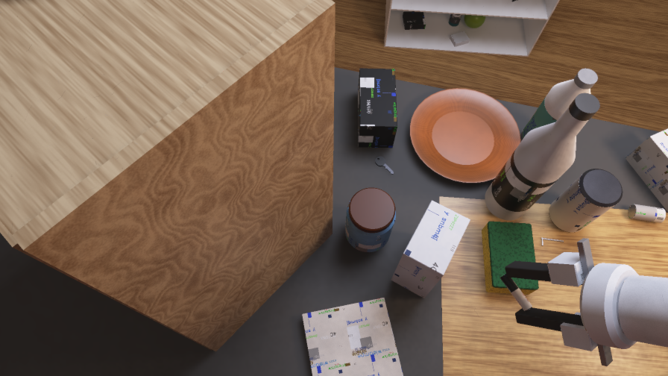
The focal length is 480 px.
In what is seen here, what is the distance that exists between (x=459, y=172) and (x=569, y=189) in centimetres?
18.3

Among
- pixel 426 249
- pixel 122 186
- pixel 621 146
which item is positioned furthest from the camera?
pixel 621 146

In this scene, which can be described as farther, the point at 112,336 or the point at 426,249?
the point at 112,336

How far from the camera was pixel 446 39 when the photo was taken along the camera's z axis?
193.5 centimetres

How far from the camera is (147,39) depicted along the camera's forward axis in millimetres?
346

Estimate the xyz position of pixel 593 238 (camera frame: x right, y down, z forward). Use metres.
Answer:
(0.450, 0.087, 0.833)

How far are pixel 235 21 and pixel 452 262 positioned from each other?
590 millimetres

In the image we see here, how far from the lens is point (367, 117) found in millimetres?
847

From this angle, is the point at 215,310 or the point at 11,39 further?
the point at 215,310

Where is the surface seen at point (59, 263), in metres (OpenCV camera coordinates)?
(-0.179, 0.049, 0.312)

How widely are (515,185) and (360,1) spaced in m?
1.512

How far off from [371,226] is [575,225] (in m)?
0.357

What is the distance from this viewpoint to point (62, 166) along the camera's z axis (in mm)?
302

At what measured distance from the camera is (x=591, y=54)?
1.916 meters

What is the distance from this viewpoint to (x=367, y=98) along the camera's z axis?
2.835 ft

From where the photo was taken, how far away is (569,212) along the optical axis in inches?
30.95

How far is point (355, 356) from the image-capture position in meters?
0.733
